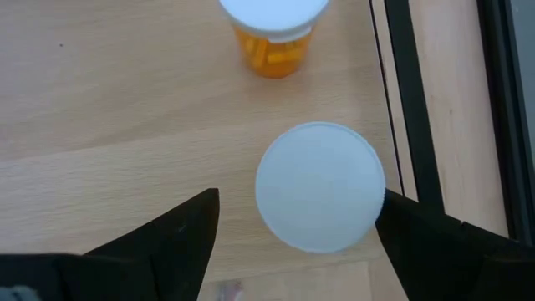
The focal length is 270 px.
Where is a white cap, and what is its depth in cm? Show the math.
Location: (320, 175)
Edge pixels: (320, 122), (320, 252)
Apparent size = 252 - 122 = 130 px
Actual size ≈ 4.3 cm
Distance from the camera = focal length * actual size / apparent size = 270 * 4.3 / 130 = 8.9 cm
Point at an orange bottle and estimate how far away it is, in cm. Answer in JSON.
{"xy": [273, 23], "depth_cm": 9.4}
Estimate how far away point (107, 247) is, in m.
0.061
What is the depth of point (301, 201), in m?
0.090
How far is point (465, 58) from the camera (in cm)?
30.1
